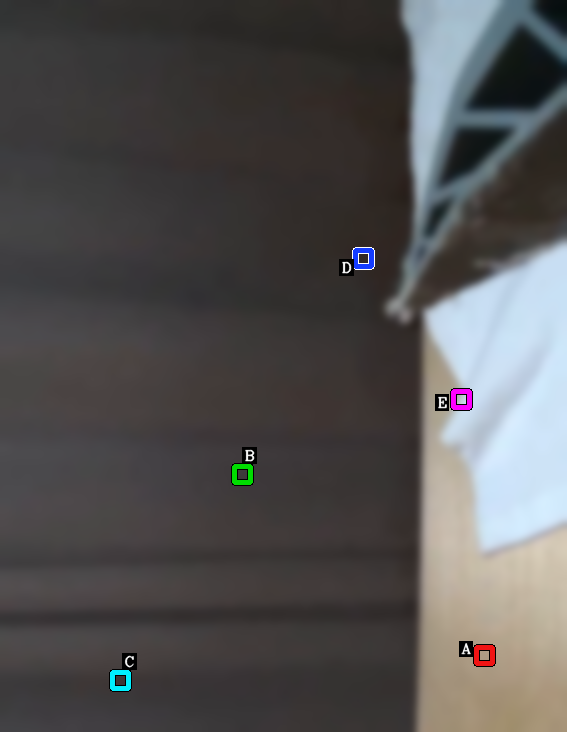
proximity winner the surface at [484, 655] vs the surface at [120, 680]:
surface at [484, 655]
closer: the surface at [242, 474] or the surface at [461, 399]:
surface at [461, 399]
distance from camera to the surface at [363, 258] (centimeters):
114.2
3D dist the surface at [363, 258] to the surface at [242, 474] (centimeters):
41.7
